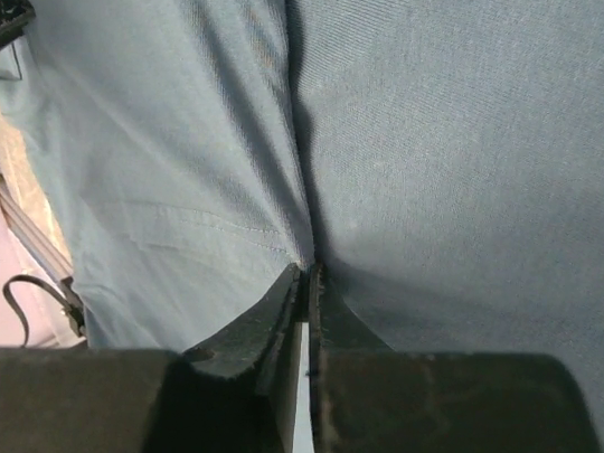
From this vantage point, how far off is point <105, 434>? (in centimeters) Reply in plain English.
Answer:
The camera is separated from point <105, 434> by 3.1 cm.
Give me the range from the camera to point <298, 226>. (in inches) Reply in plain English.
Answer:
Point <298, 226> appears at a camera distance of 5.6 in.
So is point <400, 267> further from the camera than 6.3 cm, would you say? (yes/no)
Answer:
yes
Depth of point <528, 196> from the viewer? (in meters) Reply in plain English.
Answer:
Seen from the camera, point <528, 196> lies at a depth of 0.088 m.
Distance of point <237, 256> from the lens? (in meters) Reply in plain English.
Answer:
Point <237, 256> lies at roughly 0.181 m from the camera.
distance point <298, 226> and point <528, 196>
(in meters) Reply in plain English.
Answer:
Measured in 3D, the distance from point <298, 226> to point <528, 196> is 0.072 m.
